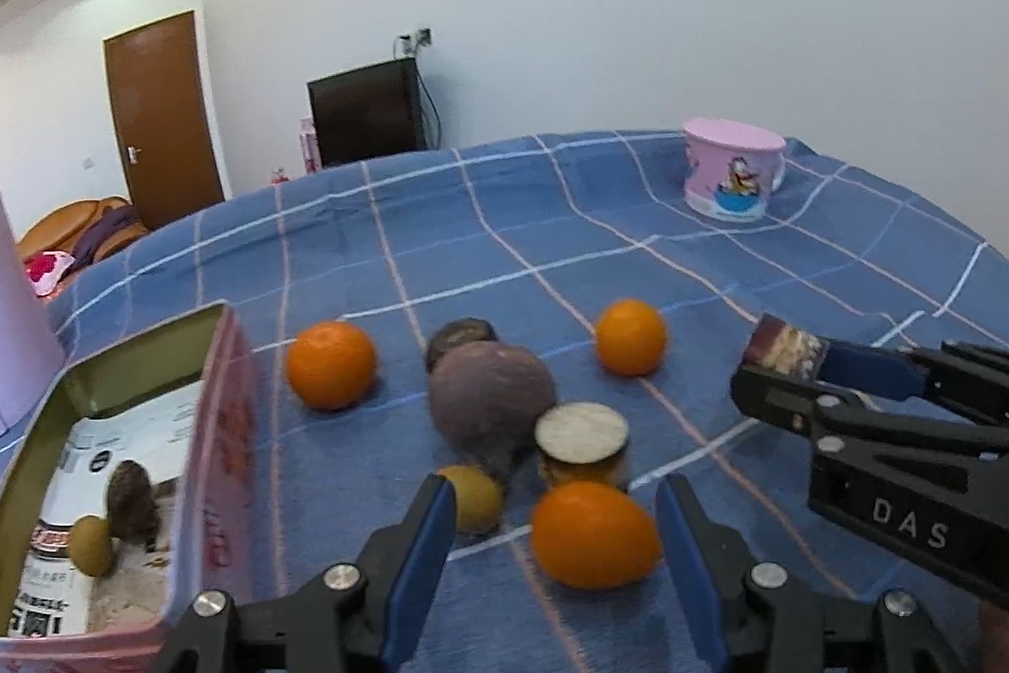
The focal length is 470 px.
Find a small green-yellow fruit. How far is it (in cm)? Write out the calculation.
Pixel: (473, 499)
Edges: (465, 465), (488, 534)
Span in pixels = √((488 - 465)² + (534 - 465)²) = 73 px
True span ≈ 2.5 cm
Distance = focal length · true span / span in pixels = 470 · 2.5 / 73 = 16.1 cm
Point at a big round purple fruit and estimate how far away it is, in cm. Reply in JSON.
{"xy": [491, 399], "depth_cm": 16.0}
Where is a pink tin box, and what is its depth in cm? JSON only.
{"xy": [215, 457], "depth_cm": 14.3}
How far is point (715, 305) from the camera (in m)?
0.269
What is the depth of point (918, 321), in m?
0.247
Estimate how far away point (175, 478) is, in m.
0.170
